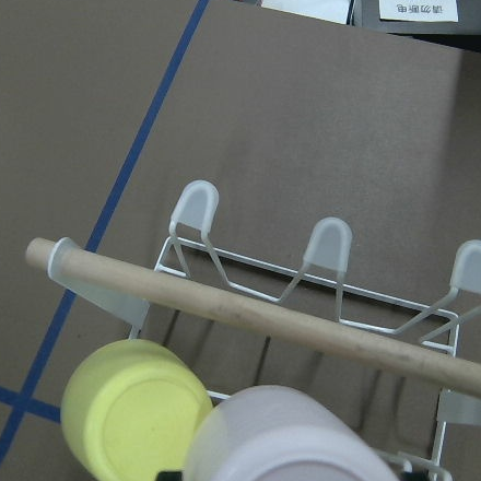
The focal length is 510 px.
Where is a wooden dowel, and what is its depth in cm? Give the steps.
Location: (312, 324)
Edge pixels: (310, 347), (318, 318)
Size in the image = √((318 - 310)² + (347 - 318)²) = 30 px
True size ≈ 1.2 cm
Distance from the camera = focal length × true size / size in the image = 510 × 1.2 / 30 = 20.4 cm
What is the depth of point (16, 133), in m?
0.454
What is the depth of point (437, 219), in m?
0.408
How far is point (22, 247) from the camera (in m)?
0.415
